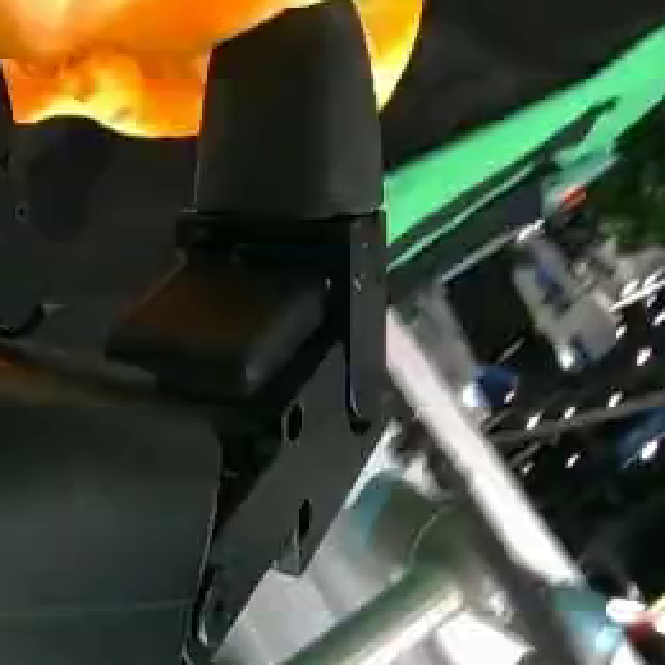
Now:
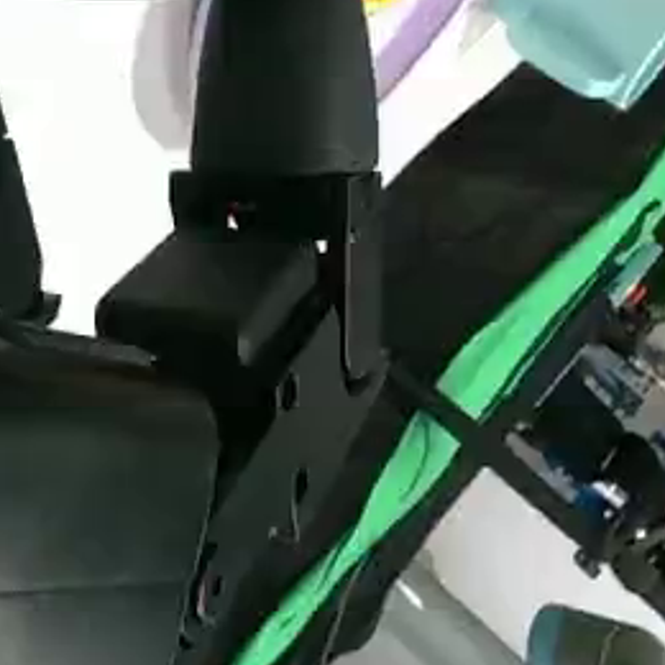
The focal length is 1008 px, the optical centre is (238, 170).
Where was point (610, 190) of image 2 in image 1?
[556, 73]
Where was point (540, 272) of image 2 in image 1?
[455, 138]
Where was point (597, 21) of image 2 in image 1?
out of view
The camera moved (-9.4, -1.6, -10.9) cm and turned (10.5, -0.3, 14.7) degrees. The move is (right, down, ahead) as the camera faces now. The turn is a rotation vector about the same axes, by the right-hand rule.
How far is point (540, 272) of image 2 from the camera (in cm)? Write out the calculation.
Match in image 1: (455, 138)
Lens distortion: small
Corrected for the turn = (455, 138) rotated by (-10.5, 0.3, -14.7) degrees = (470, 266)
Disparity in x = 470 − 540 = -70 px
Pixels from centre = 470 − 238 = 232 px
Depth = (focal length × move right − pixels from centre × move ahead) ÷ disparity = (1008 × (-9.4) − 232 × (-10.9)) ÷ (-70) = (-9475.2 − (-2528.8)) ÷ (-70) = -6946.4 ÷ (-70) = 99.2 cm
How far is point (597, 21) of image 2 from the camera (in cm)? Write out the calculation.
Match in image 1: out of view, so can't triangulate
Depth by eye ≈ 52.9 cm
